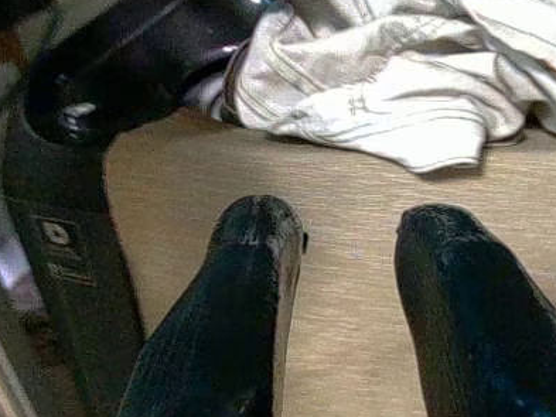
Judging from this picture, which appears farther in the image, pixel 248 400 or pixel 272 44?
pixel 272 44

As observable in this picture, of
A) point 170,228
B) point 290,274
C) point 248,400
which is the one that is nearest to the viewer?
point 248,400

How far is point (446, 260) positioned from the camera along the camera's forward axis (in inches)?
3.04

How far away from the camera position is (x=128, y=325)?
18.34 inches

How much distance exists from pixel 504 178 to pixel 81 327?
351 millimetres

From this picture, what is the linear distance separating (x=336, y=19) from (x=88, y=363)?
35.3cm

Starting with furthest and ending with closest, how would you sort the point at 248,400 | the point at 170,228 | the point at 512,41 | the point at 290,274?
the point at 170,228 > the point at 512,41 > the point at 290,274 > the point at 248,400

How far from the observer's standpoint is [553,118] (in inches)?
12.38

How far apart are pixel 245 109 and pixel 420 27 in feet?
0.403

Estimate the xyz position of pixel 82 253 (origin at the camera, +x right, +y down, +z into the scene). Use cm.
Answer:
(-14.8, 3.4, 44.3)

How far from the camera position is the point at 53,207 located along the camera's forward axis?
1.407 ft

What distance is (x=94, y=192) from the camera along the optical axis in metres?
0.416

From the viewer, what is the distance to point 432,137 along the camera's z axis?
0.304 meters

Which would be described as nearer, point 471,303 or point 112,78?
point 471,303

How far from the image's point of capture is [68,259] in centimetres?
44.9

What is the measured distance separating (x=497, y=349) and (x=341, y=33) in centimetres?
30.4

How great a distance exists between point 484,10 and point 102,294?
1.125 feet

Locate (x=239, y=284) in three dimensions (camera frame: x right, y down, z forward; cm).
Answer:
(-0.5, 0.9, 7.2)

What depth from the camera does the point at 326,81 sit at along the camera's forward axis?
335mm

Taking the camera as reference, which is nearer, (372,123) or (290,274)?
(290,274)

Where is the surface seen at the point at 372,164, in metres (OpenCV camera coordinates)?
(0.057, -0.027, 0.342)

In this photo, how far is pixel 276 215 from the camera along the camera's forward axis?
8.8 cm

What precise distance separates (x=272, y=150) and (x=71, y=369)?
11.47 inches
